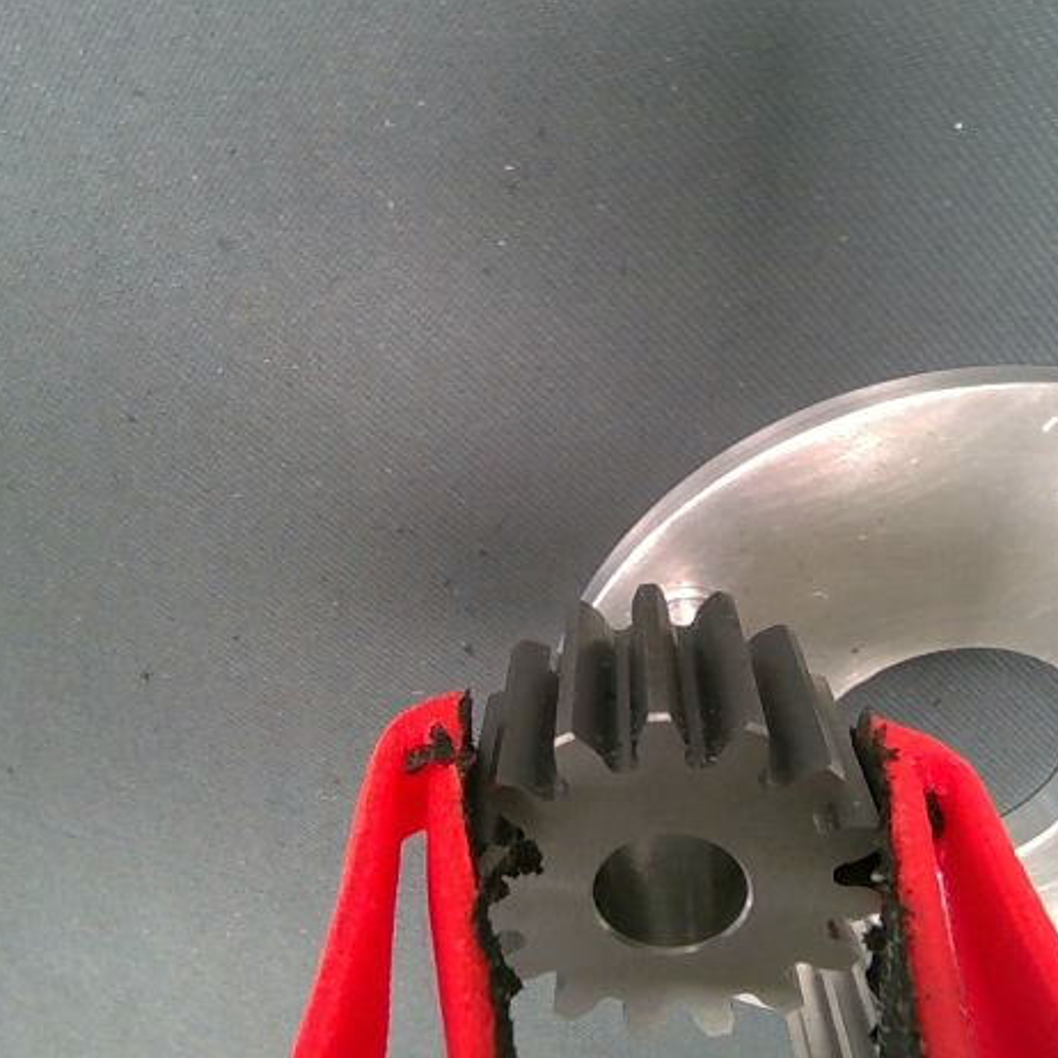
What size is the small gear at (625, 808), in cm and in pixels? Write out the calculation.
True span: about 3.6 cm
Edge pixels: (477, 804), (875, 816)
Span in pixels = sqrt((875 - 477)^2 + (816 - 804)^2) = 398 px
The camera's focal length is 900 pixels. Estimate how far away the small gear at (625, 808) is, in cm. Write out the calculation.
Depth = focal length * true span / span in pixels = 900 * 3.6 / 398 = 8.1 cm
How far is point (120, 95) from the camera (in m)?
0.114
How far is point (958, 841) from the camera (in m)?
0.077
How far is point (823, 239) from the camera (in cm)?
12.1
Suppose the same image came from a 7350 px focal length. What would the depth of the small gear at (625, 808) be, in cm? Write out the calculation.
Depth = focal length * true span / span in pixels = 7350 * 3.6 / 398 = 66.5 cm
